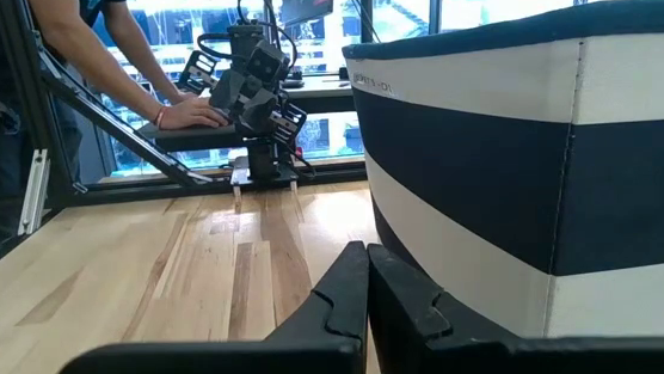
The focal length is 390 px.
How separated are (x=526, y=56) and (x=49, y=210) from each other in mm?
793

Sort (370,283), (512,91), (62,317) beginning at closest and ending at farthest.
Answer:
(370,283)
(512,91)
(62,317)

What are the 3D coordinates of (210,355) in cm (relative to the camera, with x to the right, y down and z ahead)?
(-1.1, 1.5, 3.5)

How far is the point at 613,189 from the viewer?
0.482 ft

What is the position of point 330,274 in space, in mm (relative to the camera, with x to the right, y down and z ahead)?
(0, 19, 84)

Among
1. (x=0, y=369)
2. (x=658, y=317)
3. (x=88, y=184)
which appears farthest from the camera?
(x=88, y=184)

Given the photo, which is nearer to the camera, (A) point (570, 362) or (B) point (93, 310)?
(A) point (570, 362)

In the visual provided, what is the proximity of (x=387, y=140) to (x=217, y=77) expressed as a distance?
1.227ft

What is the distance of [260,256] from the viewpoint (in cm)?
50.8

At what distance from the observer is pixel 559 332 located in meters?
0.174

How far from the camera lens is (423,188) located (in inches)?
9.96

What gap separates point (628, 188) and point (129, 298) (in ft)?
1.496

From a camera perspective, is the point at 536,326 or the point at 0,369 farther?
the point at 0,369

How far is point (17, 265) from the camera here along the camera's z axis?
0.505 m

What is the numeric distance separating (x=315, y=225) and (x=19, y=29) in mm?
554

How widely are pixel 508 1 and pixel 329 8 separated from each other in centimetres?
317.9

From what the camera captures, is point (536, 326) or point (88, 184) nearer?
point (536, 326)

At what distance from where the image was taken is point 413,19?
3.551 meters

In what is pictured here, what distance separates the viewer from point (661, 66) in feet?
0.425

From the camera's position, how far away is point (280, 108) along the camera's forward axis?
59.2 cm

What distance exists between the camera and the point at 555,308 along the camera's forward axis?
0.168 m

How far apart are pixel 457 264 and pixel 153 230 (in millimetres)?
506

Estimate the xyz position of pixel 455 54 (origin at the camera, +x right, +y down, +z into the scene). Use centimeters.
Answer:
(5.7, -6.1, 17.8)
